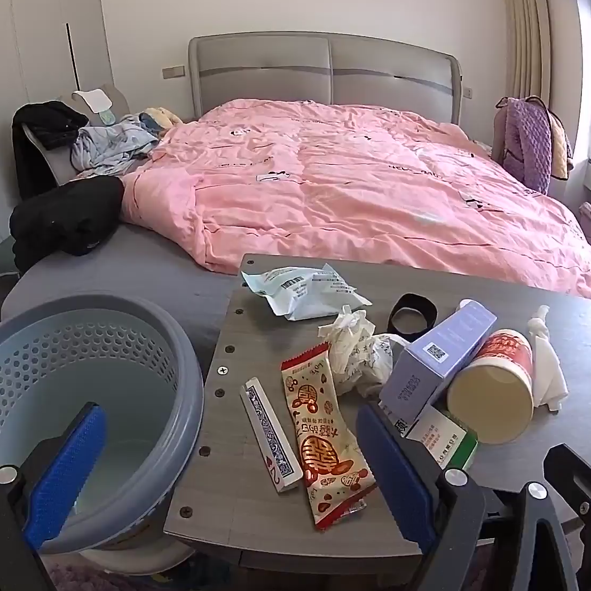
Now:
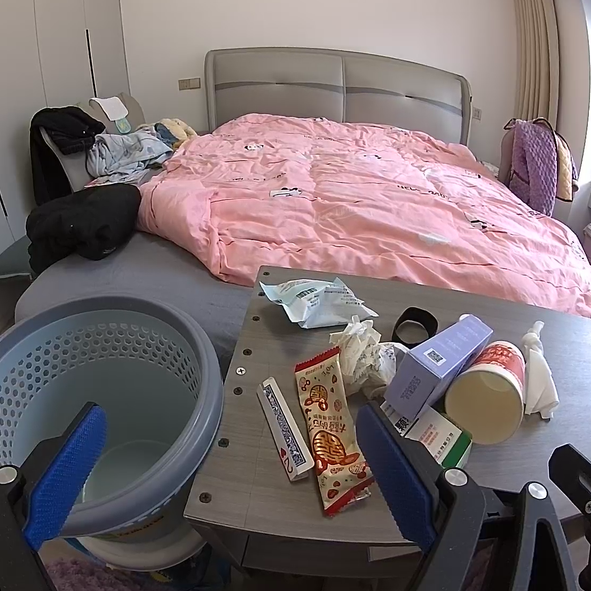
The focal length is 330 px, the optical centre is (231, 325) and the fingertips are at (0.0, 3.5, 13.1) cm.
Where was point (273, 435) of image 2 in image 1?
[258, 442]
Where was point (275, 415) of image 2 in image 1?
[260, 420]
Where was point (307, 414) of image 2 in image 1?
[295, 417]
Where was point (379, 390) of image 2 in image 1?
[374, 388]
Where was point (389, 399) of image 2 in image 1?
[386, 399]
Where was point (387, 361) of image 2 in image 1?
[383, 355]
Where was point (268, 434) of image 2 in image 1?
[253, 440]
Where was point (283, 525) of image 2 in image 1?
[270, 540]
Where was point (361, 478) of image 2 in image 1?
[354, 490]
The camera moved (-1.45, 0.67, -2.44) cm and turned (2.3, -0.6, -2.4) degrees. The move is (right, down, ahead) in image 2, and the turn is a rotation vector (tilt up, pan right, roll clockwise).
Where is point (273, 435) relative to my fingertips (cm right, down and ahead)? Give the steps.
In image 1: (258, 442)
Lens distortion: small
Corrected for the turn = (258, 442) rotated by (-2.3, 0.6, 2.4) degrees = (257, 458)
Disparity in y = 458 - 435 = 23 px
Pixels from centre = 458 - 325 = 133 px
Depth = (focal length × move down - pixels from centre × move ahead) / disparity = (330 × 0.67 - 133 × (-2.44)) / 23 = (221.1 - (-324.52)) / 23 = 545.62 / 23 = 23.7 cm
Right of the camera ≈ 3.2 cm
Down from the camera ≈ 8.3 cm
From the fingertips = (right, down, depth) - fingertips = (3.2, 8.3, 23.7) - (0.0, 3.5, 13.1) = (3.2, 4.8, 10.6) cm
Would the fingertips close on that exact spot? no
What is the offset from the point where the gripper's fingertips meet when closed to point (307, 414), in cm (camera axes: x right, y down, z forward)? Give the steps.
In image 1: (295, 417)
Lens distortion: small
Corrected for the turn = (295, 417) rotated by (-2.3, 0.6, 2.4) degrees = (295, 434)
Disparity in y = 434 - 414 = 20 px
Pixels from centre = 434 - 325 = 109 px
Depth = (focal length × move down - pixels from centre × move ahead) / disparity = (330 × 0.67 - 109 × (-2.44)) / 20 = (221.1 - (-265.96)) / 20 = 487.06 / 20 = 24.4 cm
Right of the camera ≈ 5.9 cm
Down from the camera ≈ 6.9 cm
From the fingertips = (right, down, depth) - fingertips = (5.9, 6.9, 24.4) - (0.0, 3.5, 13.1) = (5.9, 3.4, 11.3) cm
Would the fingertips close on that exact spot? no
